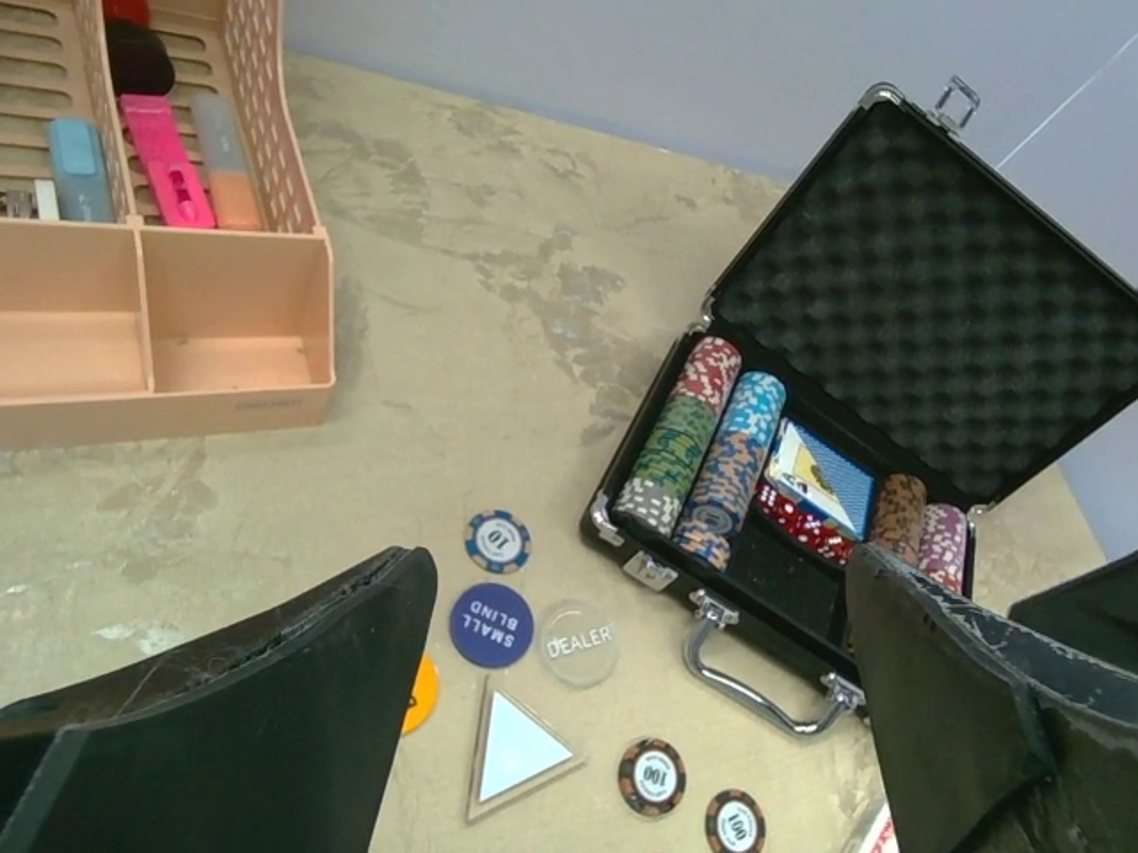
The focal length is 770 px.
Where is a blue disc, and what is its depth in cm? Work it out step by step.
Location: (489, 613)
Edges: (450, 625), (534, 625)
Size in the image = 534 - 450 = 84 px
True size: about 4.6 cm
Depth = focal length * true size / size in the image = 770 * 4.6 / 84 = 42.2 cm
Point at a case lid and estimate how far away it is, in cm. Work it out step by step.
Location: (923, 297)
Edges: (791, 186), (1092, 431)
Size in the image = sqrt((1092 - 791)^2 + (431 - 186)^2) = 388 px
True size: about 29.9 cm
Depth = focal length * true size / size in the image = 770 * 29.9 / 388 = 59.3 cm
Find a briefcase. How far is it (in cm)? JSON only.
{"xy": [918, 345], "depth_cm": 58.0}
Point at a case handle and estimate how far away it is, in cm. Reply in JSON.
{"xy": [713, 613], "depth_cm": 46.8}
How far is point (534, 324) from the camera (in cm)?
55.4
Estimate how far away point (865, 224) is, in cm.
53.9
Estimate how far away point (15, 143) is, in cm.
41.7
